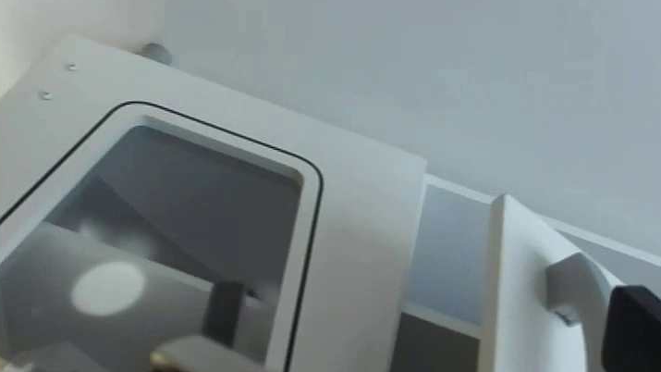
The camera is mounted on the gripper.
From the camera's viewpoint, the farther of the point at (261, 246) and the point at (373, 154) is the point at (373, 154).
The point at (373, 154) lies at a distance from the point at (439, 355) of about 13.6 cm.
The point at (422, 179) and the point at (261, 246) are 12.2 cm apart.
